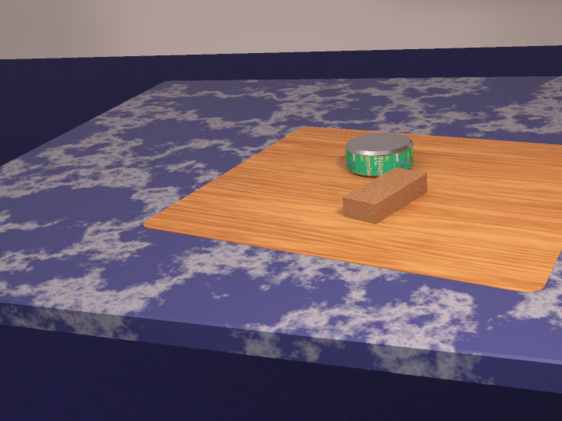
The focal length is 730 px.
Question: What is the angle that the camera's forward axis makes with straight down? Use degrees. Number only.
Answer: 67

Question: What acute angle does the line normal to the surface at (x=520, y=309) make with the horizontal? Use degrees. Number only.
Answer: 90

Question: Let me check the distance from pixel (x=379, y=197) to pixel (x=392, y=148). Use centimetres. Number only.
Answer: 13.2

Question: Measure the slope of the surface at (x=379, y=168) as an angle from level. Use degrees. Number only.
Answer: 90

